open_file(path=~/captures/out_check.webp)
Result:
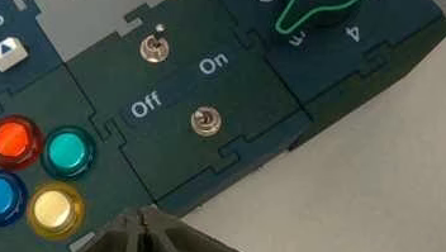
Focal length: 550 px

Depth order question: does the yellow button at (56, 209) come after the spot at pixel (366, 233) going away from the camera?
No.
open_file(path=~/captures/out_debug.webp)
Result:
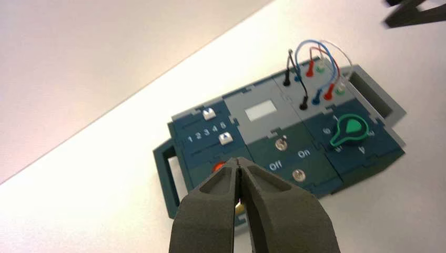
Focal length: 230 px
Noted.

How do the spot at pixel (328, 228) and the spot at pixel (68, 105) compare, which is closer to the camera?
spot at pixel (328, 228)
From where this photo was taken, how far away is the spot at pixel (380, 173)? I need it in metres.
0.390
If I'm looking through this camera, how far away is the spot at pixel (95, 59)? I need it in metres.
0.447
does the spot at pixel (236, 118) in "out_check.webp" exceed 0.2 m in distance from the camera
Yes.
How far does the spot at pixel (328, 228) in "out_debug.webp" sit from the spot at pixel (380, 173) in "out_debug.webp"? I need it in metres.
0.403
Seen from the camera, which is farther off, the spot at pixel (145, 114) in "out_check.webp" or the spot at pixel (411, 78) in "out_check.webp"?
spot at pixel (411, 78) in "out_check.webp"
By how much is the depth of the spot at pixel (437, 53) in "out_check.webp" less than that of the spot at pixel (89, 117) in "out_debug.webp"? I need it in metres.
0.085
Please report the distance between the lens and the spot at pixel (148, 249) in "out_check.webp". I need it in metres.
0.118
